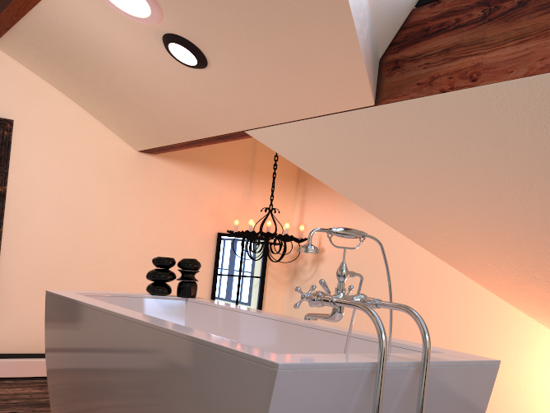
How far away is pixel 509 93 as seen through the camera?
8.00 ft

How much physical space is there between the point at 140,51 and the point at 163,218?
1.76 metres

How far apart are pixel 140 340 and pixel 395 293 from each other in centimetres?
257

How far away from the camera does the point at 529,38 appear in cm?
237

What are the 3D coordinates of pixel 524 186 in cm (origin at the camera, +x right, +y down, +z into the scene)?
(90, -7, 259)

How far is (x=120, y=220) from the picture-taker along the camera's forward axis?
5.12 meters

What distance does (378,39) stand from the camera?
2.93m

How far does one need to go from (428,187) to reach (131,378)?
1.41 meters

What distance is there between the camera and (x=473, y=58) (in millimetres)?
2577

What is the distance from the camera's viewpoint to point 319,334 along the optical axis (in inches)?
110

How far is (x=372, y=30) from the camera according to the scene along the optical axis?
2862 mm

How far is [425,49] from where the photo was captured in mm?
2798

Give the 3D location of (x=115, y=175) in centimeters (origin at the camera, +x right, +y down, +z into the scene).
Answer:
(-109, -21, 511)

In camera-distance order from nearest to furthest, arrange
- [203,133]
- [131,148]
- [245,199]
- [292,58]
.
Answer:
[292,58], [203,133], [131,148], [245,199]

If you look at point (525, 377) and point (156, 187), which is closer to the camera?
point (525, 377)

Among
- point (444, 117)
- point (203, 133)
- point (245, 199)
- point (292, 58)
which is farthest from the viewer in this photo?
point (245, 199)

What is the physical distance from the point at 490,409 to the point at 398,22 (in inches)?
87.7

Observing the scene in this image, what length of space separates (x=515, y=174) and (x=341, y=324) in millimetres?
2762

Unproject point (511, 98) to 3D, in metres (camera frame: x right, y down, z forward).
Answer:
(0.79, -0.36, 2.44)

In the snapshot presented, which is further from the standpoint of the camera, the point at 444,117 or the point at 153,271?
the point at 153,271

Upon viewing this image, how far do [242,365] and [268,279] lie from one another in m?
3.88

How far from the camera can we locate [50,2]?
3.76m

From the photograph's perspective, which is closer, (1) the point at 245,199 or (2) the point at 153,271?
(2) the point at 153,271
